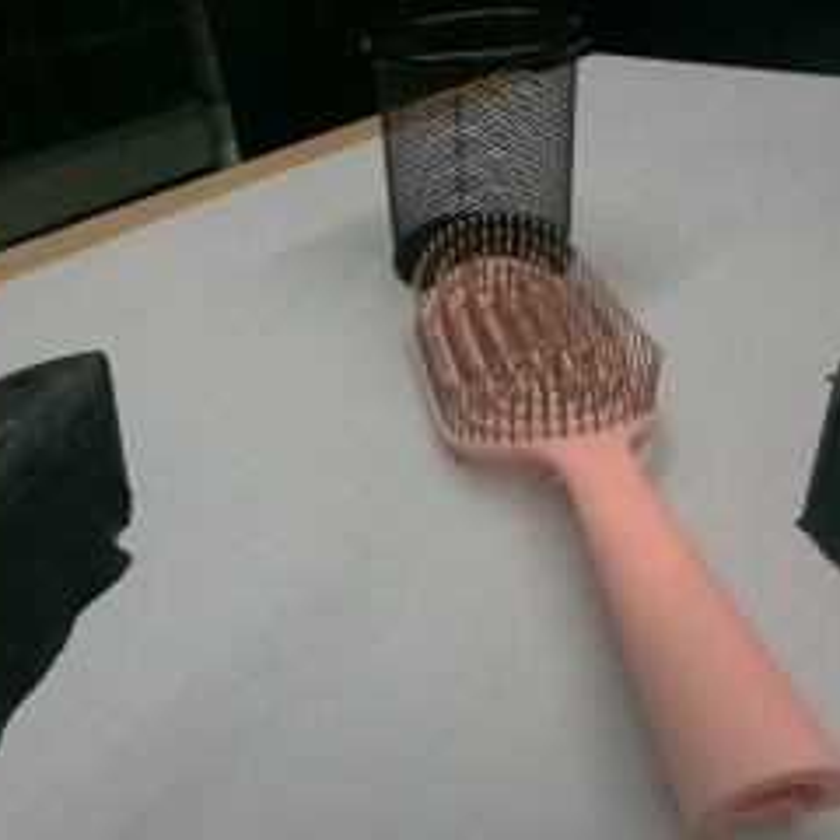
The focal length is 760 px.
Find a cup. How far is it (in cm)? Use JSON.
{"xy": [477, 68], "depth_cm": 27.4}
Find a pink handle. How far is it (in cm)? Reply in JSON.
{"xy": [754, 761], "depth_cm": 12.3}
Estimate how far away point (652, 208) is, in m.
0.389
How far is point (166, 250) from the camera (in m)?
0.408
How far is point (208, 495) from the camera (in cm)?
24.1
